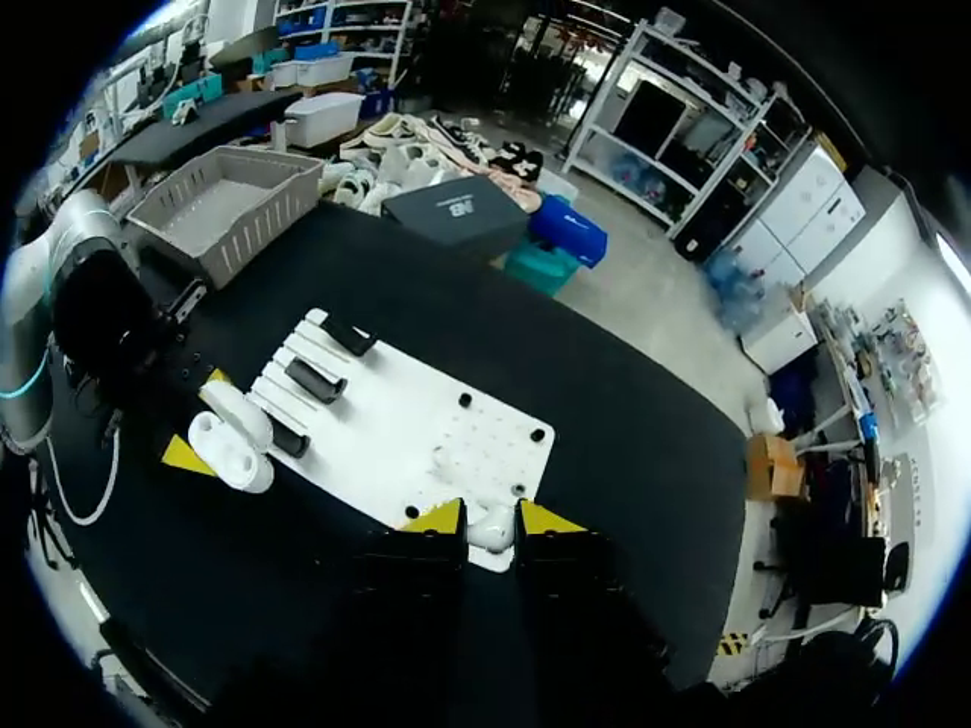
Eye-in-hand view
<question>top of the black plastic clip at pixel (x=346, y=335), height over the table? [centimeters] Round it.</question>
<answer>Measured up from the table, the highest point of the black plastic clip at pixel (x=346, y=335) is at 3 cm.</answer>
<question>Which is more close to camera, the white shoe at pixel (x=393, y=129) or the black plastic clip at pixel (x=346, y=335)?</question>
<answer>Of the white shoe at pixel (x=393, y=129) and the black plastic clip at pixel (x=346, y=335), the camera is closer to the black plastic clip.</answer>
